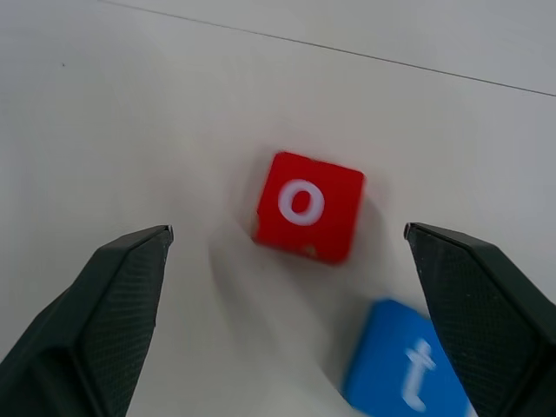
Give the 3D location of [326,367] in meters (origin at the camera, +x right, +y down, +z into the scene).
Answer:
(0.017, 0.052, 0.110)

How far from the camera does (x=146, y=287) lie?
0.08 metres

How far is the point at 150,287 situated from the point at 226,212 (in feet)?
0.15

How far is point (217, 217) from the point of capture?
126mm

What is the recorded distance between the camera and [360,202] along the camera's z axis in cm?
11.7

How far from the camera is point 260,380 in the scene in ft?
0.36

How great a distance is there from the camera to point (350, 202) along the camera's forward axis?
11.6 cm

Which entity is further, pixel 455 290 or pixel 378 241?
pixel 378 241

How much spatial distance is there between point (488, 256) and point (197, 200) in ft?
0.31

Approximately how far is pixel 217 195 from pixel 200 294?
3.6 centimetres

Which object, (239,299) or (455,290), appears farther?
(239,299)

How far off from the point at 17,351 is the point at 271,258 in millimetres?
78

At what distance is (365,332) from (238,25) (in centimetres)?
13.9

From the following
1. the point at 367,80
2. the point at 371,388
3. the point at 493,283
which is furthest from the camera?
the point at 367,80

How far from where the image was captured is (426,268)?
91 mm

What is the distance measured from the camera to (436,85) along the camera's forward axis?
0.469 ft

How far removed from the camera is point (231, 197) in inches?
5.05

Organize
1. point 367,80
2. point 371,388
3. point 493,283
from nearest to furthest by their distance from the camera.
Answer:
point 493,283, point 371,388, point 367,80

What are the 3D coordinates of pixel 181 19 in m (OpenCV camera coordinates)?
(-0.043, -0.088, 0.158)

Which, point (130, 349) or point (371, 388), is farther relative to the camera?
point (371, 388)

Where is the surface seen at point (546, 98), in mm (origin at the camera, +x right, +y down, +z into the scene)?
(114, -46, 141)

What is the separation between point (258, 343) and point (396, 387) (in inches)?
1.74

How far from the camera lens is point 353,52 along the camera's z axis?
0.15 m
